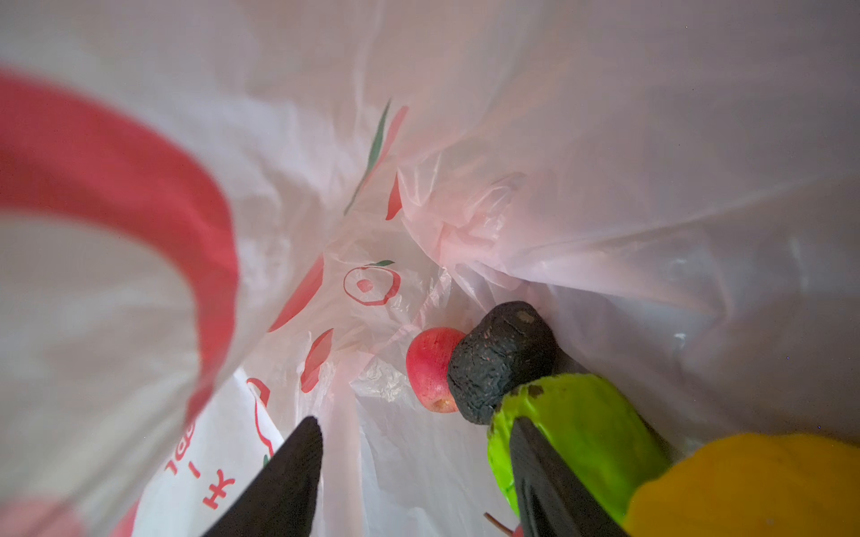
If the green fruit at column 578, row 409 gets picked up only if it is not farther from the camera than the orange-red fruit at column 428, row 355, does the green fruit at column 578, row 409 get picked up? Yes.
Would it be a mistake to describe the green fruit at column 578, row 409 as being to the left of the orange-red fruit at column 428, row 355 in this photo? Yes.
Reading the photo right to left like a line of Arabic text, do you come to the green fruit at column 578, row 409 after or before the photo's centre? Before.
